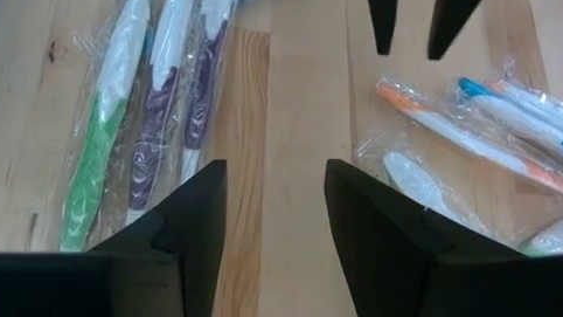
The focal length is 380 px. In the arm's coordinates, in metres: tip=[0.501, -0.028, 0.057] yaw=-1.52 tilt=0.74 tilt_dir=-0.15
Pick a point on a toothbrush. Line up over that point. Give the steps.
Toothbrush: pixel (119, 67)
Spot straight below the gripper: (245, 205)
Offset right in the picture ≈ -0.057 m
Offset up in the picture ≈ 0.052 m
Picture right, in the arm's axes = (cos(yaw), sin(yaw)) = (cos(-1.52), sin(-1.52)) = (0.051, -0.999)
Picture up, in the arm's axes = (-sin(yaw), cos(yaw)) = (0.999, 0.051)
Move = offset right × picture right + offset up × picture up = -0.057 × (0.051, -0.999) + 0.052 × (0.999, 0.051) = (0.049, 0.060) m
New position = tip + move = (0.501, -0.028) + (0.049, 0.060) = (0.550, 0.032) m
Length of the move = √(0.049² + 0.060²) = 0.077 m
Lined up to begin with (within 0.02 m)? 0.077 ≥ 0.02, so no
